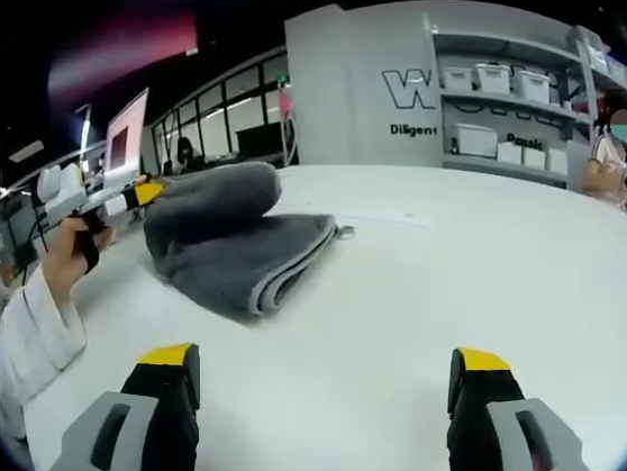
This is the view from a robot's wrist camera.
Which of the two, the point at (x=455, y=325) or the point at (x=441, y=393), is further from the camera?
the point at (x=455, y=325)
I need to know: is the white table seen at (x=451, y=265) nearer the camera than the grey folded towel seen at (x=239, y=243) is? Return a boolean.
true
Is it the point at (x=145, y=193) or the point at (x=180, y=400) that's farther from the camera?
the point at (x=145, y=193)
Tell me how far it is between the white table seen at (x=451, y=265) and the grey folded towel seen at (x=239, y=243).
0.242 m
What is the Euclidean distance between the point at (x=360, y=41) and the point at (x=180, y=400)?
3.029 m
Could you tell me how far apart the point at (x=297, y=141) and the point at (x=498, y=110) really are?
2.368 m
